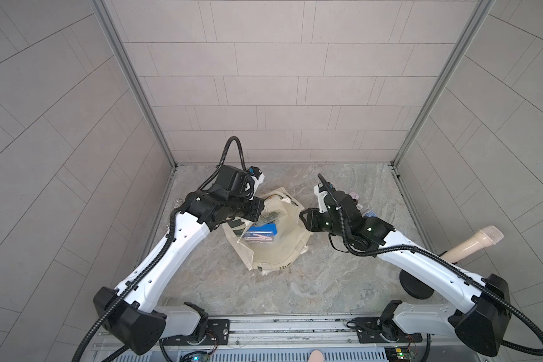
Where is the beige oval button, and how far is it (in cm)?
(316, 359), 68.0 cm
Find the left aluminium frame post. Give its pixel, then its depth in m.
(100, 8), 0.722 m
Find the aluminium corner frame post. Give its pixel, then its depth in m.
(483, 8), 0.722 m
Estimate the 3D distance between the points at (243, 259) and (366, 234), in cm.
41.0
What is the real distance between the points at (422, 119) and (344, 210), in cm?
73.8
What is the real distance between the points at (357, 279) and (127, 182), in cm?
93.0
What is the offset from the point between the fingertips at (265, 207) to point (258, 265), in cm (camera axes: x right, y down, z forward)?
-2.4, 18.6, 1.9
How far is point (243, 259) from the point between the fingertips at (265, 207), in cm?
19.1
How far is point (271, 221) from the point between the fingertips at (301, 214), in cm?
21.8
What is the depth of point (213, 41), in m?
0.808
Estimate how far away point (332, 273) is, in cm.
86.1
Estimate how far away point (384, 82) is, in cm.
92.6
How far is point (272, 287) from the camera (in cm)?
82.4
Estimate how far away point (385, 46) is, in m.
0.826
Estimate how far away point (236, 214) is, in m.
0.593
